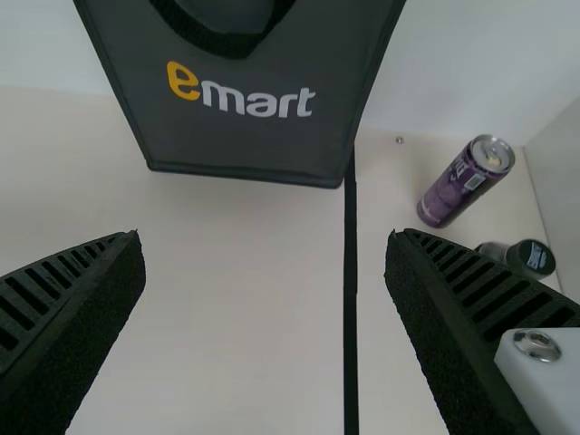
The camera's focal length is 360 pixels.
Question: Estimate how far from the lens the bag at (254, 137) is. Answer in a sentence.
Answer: From the viewpoint of this photo, the bag at (254, 137) is 0.438 m away.

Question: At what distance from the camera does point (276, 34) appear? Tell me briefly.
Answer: The camera is separated from point (276, 34) by 0.298 m.

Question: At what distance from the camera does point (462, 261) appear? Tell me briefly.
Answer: The camera's distance to point (462, 261) comes out to 0.091 m.

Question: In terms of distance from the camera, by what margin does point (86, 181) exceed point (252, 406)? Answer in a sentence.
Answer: Subtracting the depth of point (252, 406) from that of point (86, 181) gives 0.109 m.

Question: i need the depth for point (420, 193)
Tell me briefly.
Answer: The z-distance from the camera to point (420, 193) is 0.560 m.

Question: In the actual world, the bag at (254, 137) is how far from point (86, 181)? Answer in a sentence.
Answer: The estimated distance from point (86, 181) to the bag at (254, 137) is 0.267 m.

